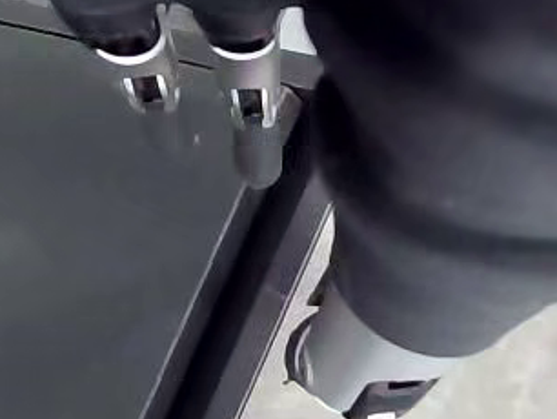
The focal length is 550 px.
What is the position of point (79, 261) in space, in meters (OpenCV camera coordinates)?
(-0.094, 0.025, 0.272)

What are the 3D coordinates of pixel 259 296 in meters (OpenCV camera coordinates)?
(-0.007, 0.034, 0.215)

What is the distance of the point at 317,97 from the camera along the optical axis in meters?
0.075

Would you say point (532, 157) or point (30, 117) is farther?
point (30, 117)

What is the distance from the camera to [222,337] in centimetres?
21.8

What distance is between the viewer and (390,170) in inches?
2.61

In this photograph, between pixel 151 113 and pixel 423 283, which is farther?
pixel 151 113

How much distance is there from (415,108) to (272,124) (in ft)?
0.316

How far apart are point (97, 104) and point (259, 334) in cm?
15.9

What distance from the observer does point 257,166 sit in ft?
0.541

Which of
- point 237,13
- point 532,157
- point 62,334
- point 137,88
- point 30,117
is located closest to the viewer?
point 532,157

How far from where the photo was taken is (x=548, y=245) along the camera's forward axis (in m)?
0.066

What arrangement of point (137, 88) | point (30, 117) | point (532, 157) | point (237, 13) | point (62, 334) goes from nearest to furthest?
1. point (532, 157)
2. point (237, 13)
3. point (137, 88)
4. point (62, 334)
5. point (30, 117)

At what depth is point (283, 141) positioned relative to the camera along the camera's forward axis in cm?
22.8

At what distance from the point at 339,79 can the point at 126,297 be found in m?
0.205

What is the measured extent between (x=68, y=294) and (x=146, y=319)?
52 mm

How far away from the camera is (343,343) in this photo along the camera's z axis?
9.7 centimetres

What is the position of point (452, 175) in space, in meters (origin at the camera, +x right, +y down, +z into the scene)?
(0.020, -0.004, 0.062)

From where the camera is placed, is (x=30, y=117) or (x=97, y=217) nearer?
(x=97, y=217)

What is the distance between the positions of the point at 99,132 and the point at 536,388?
9.20 inches

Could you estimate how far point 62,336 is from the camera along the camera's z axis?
0.264 m

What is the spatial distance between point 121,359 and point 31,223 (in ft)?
0.331

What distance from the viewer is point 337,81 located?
6.8 cm
